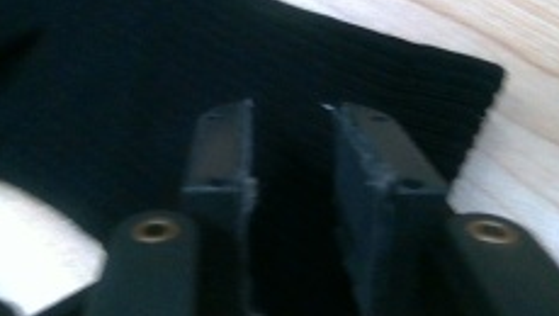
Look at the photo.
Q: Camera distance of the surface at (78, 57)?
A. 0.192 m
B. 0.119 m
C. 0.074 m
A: B
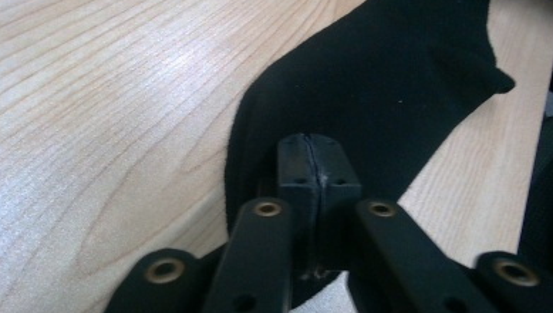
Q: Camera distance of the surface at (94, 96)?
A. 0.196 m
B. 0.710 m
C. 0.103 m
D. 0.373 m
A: C
